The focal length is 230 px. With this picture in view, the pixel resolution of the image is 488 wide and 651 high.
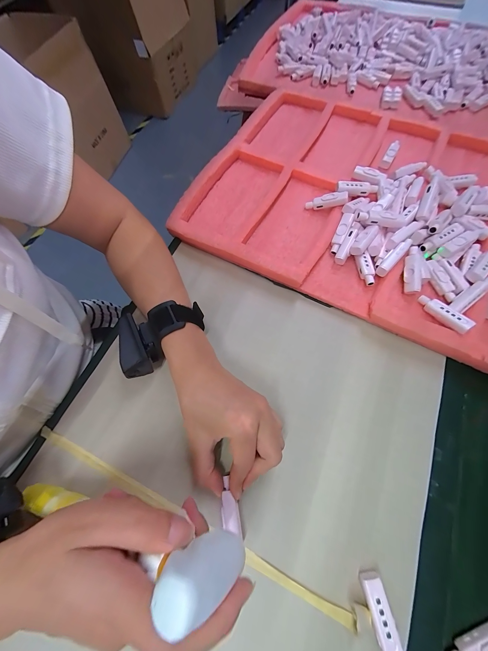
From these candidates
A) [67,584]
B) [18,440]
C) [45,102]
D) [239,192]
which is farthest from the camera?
[239,192]

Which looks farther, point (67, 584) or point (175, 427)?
point (175, 427)

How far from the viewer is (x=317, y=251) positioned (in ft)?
0.980

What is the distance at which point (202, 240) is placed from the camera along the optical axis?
0.302 meters

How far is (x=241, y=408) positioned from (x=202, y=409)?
3.6 cm

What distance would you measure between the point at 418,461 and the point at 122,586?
263 mm

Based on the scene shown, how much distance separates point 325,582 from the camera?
7.82 inches

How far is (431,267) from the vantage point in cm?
28.5

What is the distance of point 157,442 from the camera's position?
246 millimetres

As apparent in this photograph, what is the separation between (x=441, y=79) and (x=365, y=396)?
63.4cm

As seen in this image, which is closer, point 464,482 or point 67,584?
point 67,584

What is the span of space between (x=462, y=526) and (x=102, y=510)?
1.013ft

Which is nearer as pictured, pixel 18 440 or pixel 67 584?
pixel 67 584

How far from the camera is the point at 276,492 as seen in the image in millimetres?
228

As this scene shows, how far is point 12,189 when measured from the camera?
17.2cm

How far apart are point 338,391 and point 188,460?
0.587 ft

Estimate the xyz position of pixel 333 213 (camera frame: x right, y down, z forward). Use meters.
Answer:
(0.126, -0.156, 0.321)

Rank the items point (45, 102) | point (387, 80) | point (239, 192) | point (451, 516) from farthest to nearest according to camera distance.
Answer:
point (387, 80) → point (239, 192) → point (451, 516) → point (45, 102)

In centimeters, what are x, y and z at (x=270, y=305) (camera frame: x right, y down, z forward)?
(3.4, -2.6, 29.8)

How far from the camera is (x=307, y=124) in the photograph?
1.328 ft

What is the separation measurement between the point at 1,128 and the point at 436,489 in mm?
459

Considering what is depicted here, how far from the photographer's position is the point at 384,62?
0.466 metres

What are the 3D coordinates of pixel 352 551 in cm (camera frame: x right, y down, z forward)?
(9.8, 20.4, 20.7)
